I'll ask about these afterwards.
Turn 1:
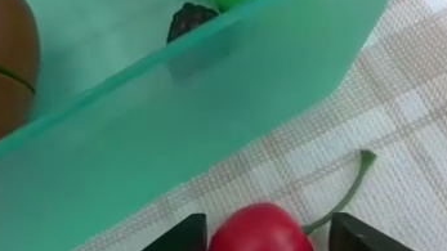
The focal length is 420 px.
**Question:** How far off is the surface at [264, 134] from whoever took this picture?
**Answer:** Approx. 4.9in

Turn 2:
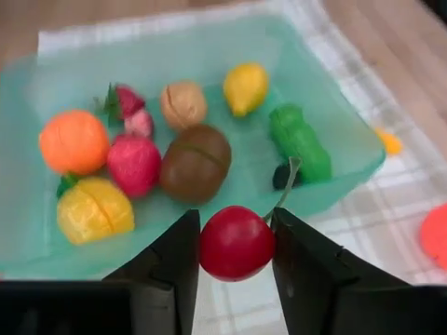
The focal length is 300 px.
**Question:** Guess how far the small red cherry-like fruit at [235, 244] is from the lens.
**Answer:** Approx. 3.6in

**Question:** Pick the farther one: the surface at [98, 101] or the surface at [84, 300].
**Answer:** The surface at [98, 101]

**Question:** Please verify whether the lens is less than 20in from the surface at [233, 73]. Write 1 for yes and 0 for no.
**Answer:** 1

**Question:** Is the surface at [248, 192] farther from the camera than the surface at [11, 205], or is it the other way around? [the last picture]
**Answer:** The surface at [248, 192]

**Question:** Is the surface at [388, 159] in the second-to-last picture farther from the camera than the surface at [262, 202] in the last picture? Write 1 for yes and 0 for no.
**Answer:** 0

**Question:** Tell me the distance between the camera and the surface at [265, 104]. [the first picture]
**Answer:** Approx. 4.0in

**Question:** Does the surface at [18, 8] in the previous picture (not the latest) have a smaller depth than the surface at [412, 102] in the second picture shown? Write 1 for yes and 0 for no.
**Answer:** 1

